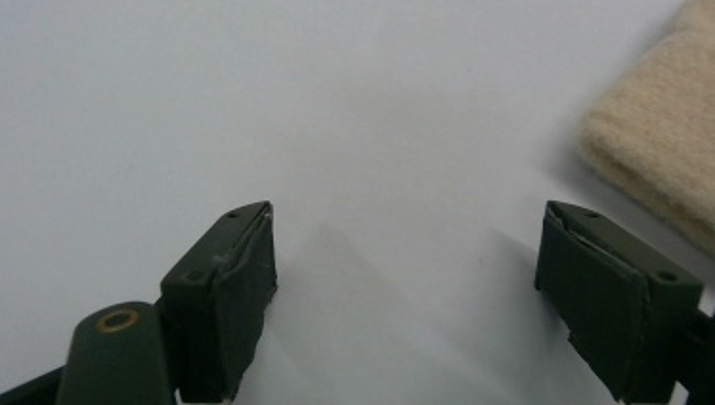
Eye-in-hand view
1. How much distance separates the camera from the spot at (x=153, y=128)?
14.0 cm
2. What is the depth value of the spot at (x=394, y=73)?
14.5 cm
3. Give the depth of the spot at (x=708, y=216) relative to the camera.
9.2 cm
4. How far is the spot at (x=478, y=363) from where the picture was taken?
9.6 cm
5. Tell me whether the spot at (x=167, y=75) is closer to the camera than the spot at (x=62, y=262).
no
